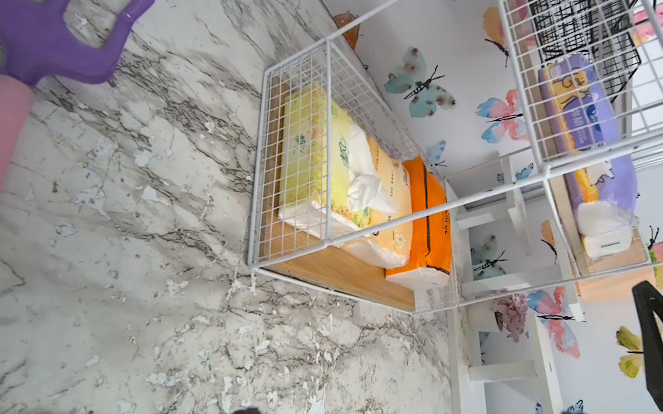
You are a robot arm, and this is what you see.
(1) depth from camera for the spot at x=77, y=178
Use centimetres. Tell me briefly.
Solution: 24.4cm from the camera.
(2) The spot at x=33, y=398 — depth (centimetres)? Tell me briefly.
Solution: Estimated at 20.2cm.
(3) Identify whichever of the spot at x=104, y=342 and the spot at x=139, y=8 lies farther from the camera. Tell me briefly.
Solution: the spot at x=139, y=8
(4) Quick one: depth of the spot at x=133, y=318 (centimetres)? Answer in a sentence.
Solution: The depth is 24.4cm.
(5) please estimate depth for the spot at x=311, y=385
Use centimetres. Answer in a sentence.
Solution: The depth is 33.9cm.
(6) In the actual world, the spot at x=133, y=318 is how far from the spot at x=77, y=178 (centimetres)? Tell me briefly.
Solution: 8.2cm
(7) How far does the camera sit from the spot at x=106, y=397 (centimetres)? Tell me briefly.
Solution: 22.3cm.
